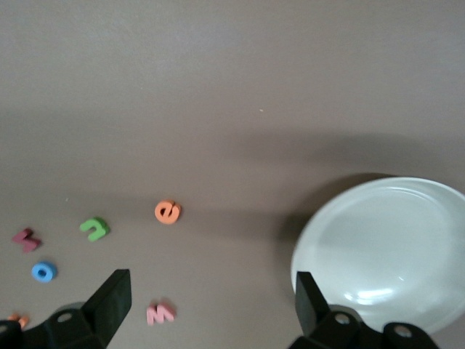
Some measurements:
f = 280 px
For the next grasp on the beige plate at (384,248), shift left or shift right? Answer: right
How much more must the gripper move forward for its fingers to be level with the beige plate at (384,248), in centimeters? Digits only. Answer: 13.5
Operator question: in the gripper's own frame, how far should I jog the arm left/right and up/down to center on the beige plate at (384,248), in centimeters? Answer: right: 17.6, down: 3.5
